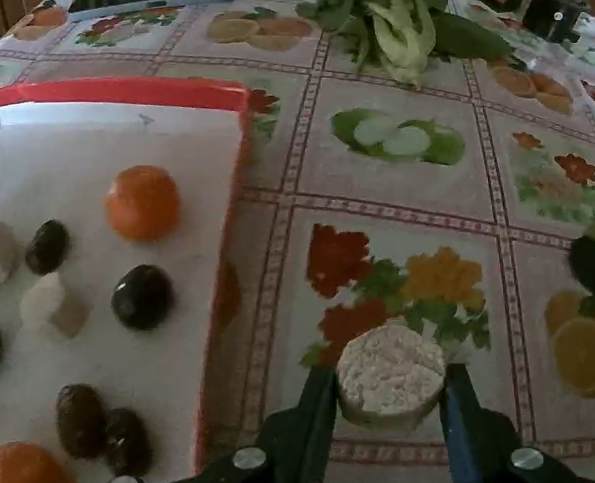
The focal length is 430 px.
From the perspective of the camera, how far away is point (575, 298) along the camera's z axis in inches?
7.74

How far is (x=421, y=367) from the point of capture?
0.337 ft

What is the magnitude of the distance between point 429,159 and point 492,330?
4.37 inches

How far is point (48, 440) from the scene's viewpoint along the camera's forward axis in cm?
14.2

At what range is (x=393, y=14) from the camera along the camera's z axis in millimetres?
282

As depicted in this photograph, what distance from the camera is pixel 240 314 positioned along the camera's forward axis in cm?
18.4

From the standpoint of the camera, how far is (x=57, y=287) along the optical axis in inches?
6.19

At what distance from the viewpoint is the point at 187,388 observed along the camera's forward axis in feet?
0.53

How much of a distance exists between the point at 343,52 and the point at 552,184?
183 mm

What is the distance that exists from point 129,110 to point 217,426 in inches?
7.39

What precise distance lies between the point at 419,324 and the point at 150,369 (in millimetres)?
120

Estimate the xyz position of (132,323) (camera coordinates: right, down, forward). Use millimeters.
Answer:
(-69, 32, 165)

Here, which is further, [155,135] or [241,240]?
[155,135]

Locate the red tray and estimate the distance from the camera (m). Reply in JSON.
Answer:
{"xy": [44, 93], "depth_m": 0.230}

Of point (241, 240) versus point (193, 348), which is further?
point (241, 240)

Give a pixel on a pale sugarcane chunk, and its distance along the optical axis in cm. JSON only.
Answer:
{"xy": [391, 376], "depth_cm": 10.3}

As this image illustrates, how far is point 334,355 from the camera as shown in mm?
175

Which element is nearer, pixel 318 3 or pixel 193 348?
pixel 193 348

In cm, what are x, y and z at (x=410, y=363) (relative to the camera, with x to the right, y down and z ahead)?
(2.8, 3.2, 10.4)
